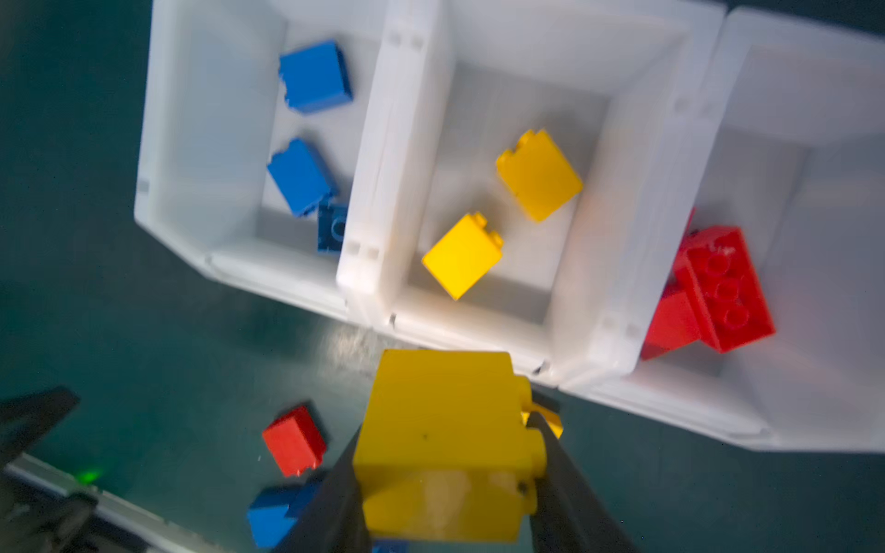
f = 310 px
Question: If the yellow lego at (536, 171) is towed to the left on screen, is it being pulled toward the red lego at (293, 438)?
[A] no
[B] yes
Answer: B

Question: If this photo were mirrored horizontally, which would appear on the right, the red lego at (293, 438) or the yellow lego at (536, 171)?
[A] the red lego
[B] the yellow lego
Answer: A

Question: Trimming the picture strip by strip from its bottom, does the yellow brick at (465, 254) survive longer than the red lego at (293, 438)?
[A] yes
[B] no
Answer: A

